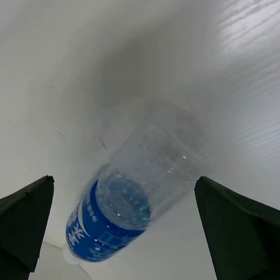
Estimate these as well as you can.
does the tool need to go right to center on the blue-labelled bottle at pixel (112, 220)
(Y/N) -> N
